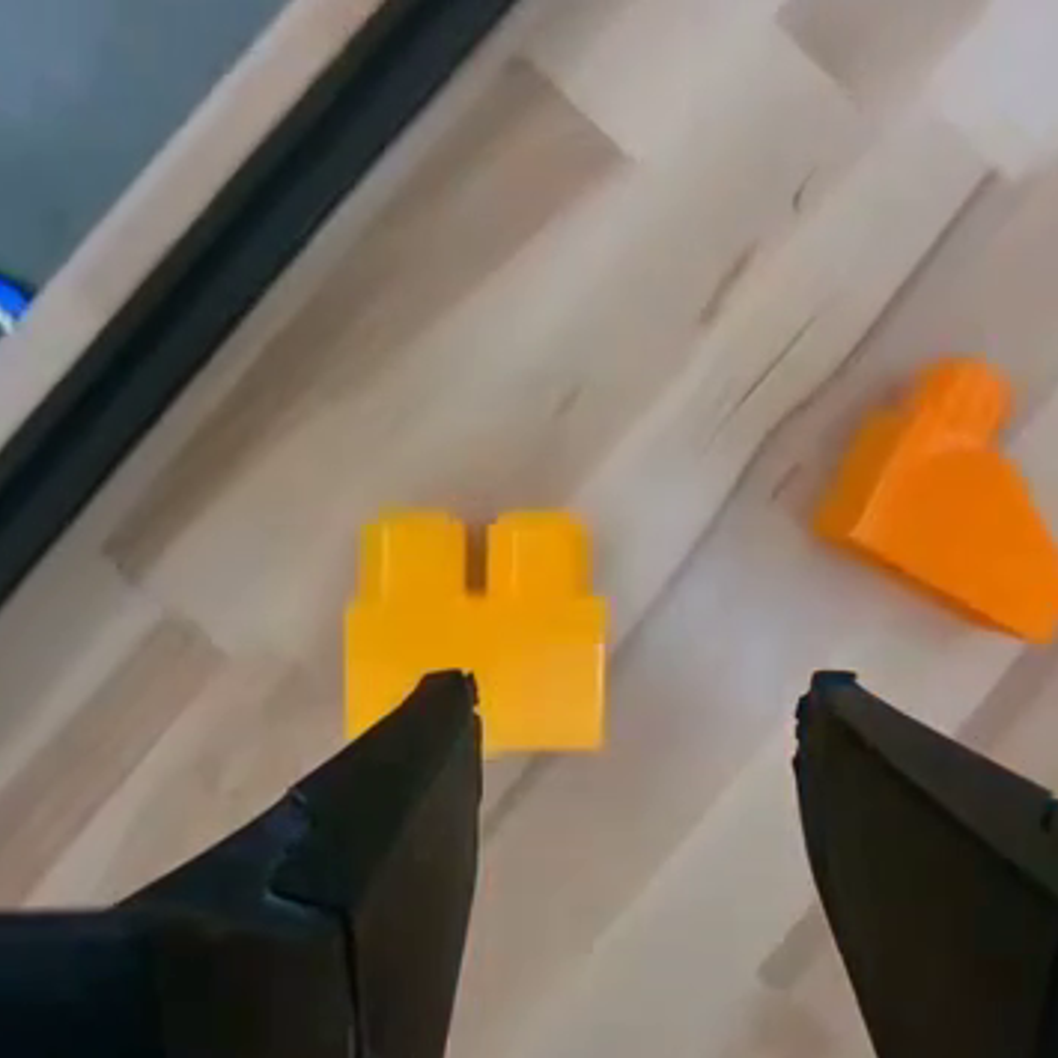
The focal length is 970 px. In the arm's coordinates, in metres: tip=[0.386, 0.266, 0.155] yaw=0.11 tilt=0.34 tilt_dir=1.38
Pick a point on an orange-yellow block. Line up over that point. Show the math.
Orange-yellow block: pixel (517, 636)
Going straight down, the gripper lands at: (544, 614)
Gap right in the picture ≈ -0.007 m
Gap up in the picture ≈ -0.005 m
Picture right, in the arm's axes = (cos(yaw), sin(yaw)) = (cos(0.11), sin(0.11)) = (0.994, 0.110)
Picture up, in the arm's axes = (-sin(yaw), cos(yaw)) = (-0.110, 0.994)
Move = gap right × picture right + gap up × picture up = -0.007 × (0.994, 0.110) + (-0.005) × (-0.110, 0.994) = (-0.006, -0.006) m
Target = tip + move = (0.386, 0.266) + (-0.006, -0.006) = (0.380, 0.260) m
Length of the move = √((-0.006)² + (-0.006)²) = 0.008 m
Lined up already (within 0.02 m)? 0.008 < 0.02, so yes
